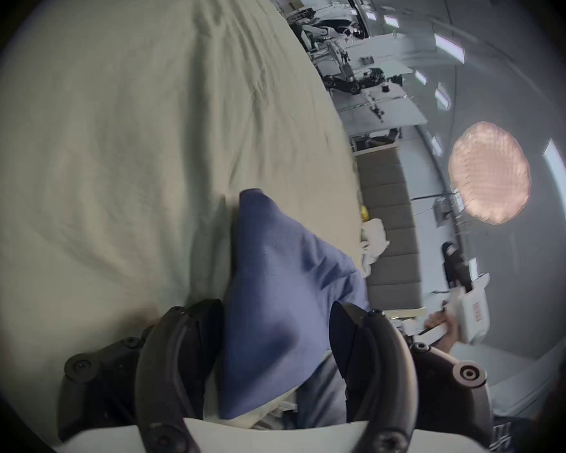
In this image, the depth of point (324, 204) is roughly 37.0cm.
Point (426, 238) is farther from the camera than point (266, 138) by 466.7cm.
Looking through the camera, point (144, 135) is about 7.7cm away.
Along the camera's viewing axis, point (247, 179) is 15.9cm out.
